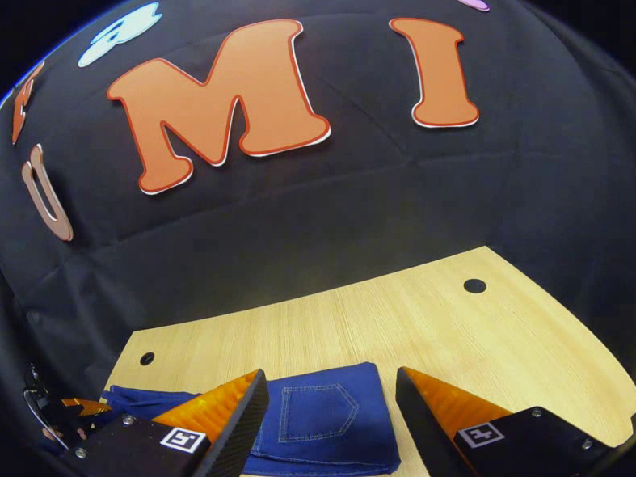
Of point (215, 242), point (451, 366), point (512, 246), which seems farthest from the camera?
point (512, 246)

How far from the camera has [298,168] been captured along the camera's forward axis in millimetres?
439

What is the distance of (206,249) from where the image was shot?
503 millimetres

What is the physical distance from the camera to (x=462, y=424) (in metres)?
0.07

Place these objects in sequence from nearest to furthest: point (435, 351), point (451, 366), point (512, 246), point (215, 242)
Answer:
1. point (451, 366)
2. point (435, 351)
3. point (215, 242)
4. point (512, 246)

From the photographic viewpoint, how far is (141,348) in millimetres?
560

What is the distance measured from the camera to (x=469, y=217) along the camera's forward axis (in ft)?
1.86

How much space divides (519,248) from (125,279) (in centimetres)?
111.8

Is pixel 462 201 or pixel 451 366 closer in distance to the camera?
pixel 451 366

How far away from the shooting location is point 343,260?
582 millimetres

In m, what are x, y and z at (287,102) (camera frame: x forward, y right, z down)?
(0.366, -0.051, -0.254)

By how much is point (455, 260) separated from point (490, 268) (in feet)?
0.34

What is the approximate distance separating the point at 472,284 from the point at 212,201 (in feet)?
1.98

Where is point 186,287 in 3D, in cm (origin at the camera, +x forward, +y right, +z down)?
(55.7, -32.1, 12.6)

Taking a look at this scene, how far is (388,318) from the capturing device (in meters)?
0.49

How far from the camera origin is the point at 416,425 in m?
0.09

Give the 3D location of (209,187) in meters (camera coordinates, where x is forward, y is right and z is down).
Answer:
(0.429, -0.194, -0.109)

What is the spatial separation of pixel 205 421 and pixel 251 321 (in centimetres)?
54.7

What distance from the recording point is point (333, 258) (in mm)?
574

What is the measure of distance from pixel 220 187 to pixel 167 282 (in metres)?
0.31

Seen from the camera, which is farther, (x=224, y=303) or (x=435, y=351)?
(x=224, y=303)

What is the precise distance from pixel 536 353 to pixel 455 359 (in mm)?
165

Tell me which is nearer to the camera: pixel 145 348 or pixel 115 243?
pixel 115 243
